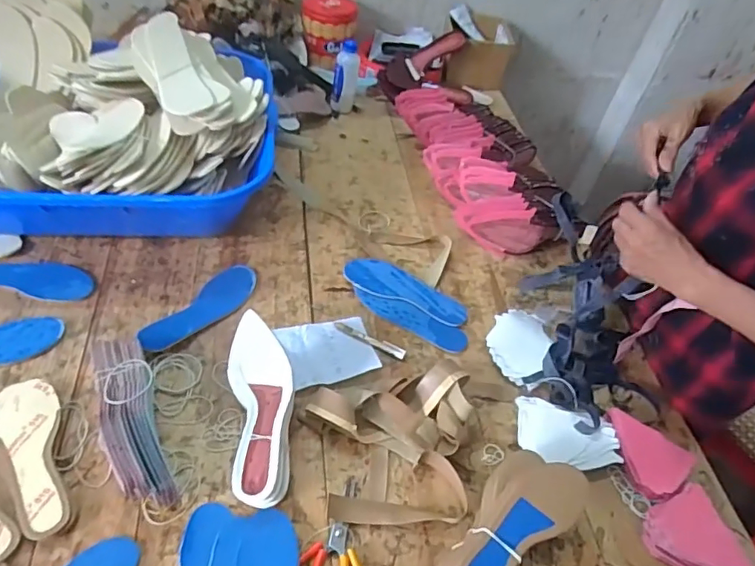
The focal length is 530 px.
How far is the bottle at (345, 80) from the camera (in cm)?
133.8
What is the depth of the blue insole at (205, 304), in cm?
90.3
